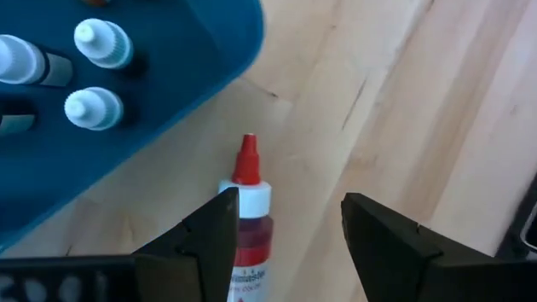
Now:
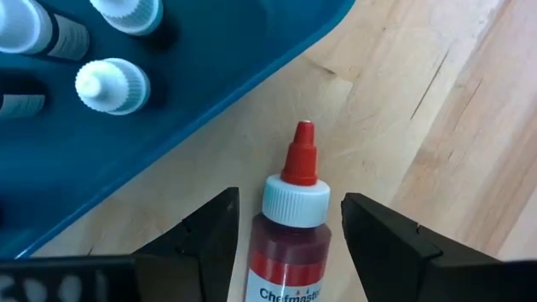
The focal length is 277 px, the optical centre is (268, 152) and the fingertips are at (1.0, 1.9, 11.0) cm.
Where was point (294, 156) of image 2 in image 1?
[241, 162]
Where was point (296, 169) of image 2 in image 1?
[242, 172]
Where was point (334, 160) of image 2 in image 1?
[280, 165]
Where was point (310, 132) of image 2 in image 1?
[253, 143]
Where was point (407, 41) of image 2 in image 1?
[334, 70]
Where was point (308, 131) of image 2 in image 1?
[251, 142]
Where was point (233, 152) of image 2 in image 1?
[193, 160]
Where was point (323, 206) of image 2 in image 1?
[266, 201]
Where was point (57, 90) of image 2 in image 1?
[45, 110]
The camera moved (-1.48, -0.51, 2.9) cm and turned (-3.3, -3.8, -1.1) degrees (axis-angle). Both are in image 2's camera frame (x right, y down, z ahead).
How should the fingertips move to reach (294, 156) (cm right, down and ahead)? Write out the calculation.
In image 1: (241, 162)
Lens distortion: small
Without the rotation = (241, 162) rotated by (3.3, 3.8, 1.1) degrees = (259, 146)
Shift in x = 259 - 294 = -35 px
Pixels from centre = 259 - 268 = -9 px
Depth = (focal length * move right - pixels from centre * move ahead) / shift = (277 * (-1.48) - (-9) * 2.9) / (-35) = (-409.96 - (-26.1)) / (-35) = -383.86 / (-35) = 11.0 cm
Right of the camera = (x - centre x) * depth / focal length = (294 - 268) * 11.0 / 277 = 1.0 cm
Down from the camera = (y - centre y) * depth / focal length = (156 - 152) * 11.0 / 277 = 0.2 cm
Offset = (right, down, depth) - fingertips = (1.0, 0.2, 11.0) - (1.0, 1.9, 11.0) = (0.0, -1.7, 0.0) cm
Would the fingertips close on that exact spot? maybe
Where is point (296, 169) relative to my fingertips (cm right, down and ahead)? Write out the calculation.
In image 1: (242, 172)
Lens distortion: small
Without the rotation = (242, 172) rotated by (3.3, 3.8, 1.1) degrees = (260, 156)
Shift in x = 260 - 296 = -36 px
Pixels from centre = 260 - 268 = -8 px
Depth = (focal length * move right - pixels from centre * move ahead) / shift = (277 * (-1.48) - (-8) * 2.9) / (-36) = (-409.96 - (-23.2)) / (-36) = -386.76 / (-36) = 10.7 cm
Right of the camera = (x - centre x) * depth / focal length = (296 - 268) * 10.7 / 277 = 1.1 cm
Down from the camera = (y - centre y) * depth / focal length = (169 - 152) * 10.7 / 277 = 0.7 cm
Offset = (right, down, depth) - fingertips = (1.1, 0.7, 10.7) - (1.0, 1.9, 11.0) = (0.1, -1.2, -0.3) cm
Would the fingertips close on that exact spot? maybe
